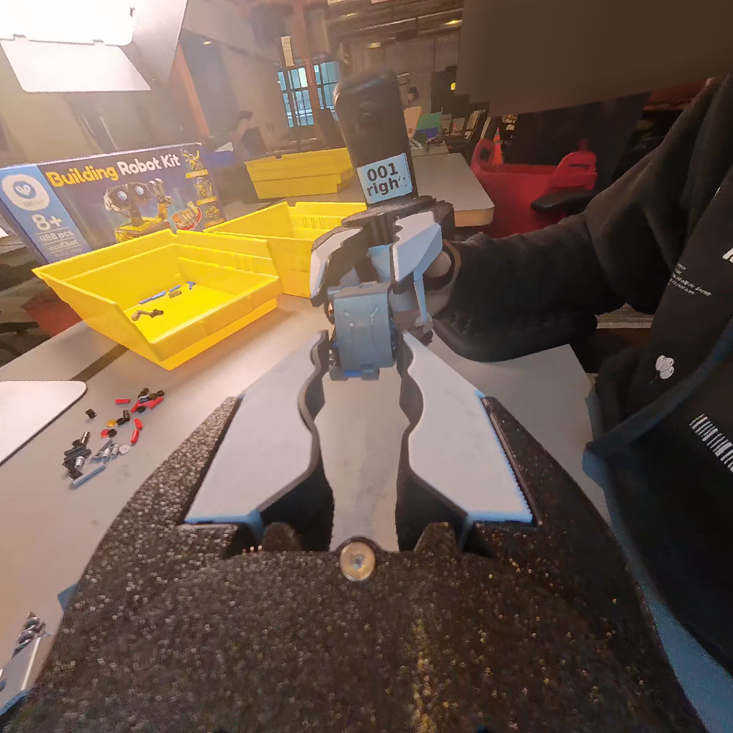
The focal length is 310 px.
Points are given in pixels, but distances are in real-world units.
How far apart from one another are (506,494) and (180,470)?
74 mm

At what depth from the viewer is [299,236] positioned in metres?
0.69

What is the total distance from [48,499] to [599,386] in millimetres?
487

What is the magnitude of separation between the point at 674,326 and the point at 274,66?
5515mm

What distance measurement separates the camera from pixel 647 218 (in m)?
0.26

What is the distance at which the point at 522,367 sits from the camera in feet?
1.07

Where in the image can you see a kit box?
[111,194]

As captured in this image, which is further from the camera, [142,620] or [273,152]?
[273,152]

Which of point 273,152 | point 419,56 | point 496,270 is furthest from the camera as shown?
point 419,56

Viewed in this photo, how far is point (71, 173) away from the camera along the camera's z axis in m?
0.47

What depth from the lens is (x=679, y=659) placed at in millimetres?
150

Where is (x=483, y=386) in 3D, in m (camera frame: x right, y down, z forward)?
(0.118, 0.021, 0.310)

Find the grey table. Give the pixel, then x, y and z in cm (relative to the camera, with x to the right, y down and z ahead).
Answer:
[222, 380], at (-17.1, 1.7, 36.5)

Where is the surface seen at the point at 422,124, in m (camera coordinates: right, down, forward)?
(0.620, -2.703, 3.432)

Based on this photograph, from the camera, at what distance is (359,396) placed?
0.32 metres

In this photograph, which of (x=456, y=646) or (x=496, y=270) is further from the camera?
(x=496, y=270)

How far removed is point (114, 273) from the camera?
1.709ft

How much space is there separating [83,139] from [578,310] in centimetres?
76.7

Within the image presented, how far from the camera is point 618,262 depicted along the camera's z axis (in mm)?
286
